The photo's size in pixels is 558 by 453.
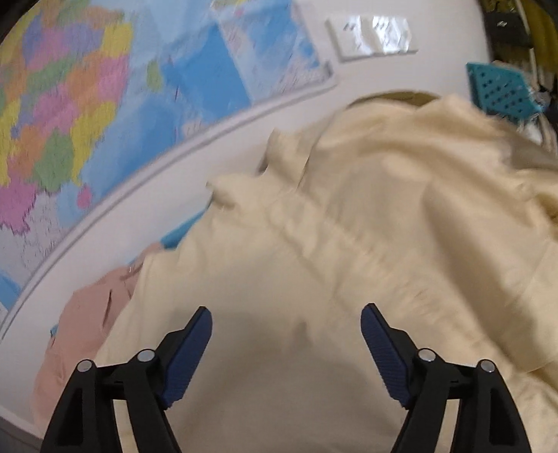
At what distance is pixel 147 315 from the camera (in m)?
0.187

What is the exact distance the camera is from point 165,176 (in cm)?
29.9

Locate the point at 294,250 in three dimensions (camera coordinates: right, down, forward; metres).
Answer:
(0.015, 0.024, 0.230)

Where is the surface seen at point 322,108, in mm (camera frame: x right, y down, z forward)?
(70, -197, 349)

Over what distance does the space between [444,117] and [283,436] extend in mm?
337

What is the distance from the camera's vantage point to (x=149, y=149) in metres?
0.272

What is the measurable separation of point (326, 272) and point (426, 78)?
1.780 ft

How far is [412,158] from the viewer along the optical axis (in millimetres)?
218

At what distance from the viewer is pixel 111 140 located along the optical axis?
23.9 centimetres

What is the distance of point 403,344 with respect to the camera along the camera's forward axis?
0.231 ft

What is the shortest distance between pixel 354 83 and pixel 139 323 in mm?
466

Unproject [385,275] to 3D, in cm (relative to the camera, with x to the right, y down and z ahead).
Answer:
(9.0, 4.0, 18.0)

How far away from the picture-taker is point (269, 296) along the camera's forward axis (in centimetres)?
19.6

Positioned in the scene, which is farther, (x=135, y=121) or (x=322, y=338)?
(x=135, y=121)

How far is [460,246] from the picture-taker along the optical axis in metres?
0.163

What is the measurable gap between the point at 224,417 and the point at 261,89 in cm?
37.8

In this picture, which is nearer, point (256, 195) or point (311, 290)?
point (311, 290)

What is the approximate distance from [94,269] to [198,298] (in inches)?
9.68

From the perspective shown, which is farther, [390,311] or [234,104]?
[234,104]

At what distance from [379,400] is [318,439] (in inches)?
1.85

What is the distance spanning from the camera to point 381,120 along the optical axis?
9.98 inches
